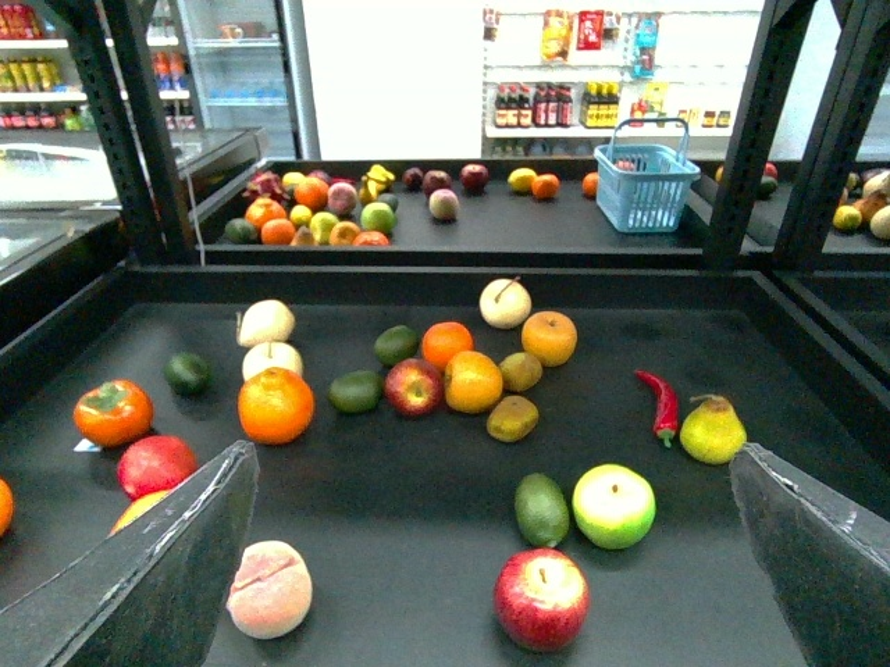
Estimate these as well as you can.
How far should I advance the hand so its fingertips are level with the red apple at [543, 594] in mm? Tell me briefly.
Roughly 221 mm.

The red apple at [543, 594] sits on which side of the fingers, left or right? Tell me briefly.
The red apple at [543, 594]? right.

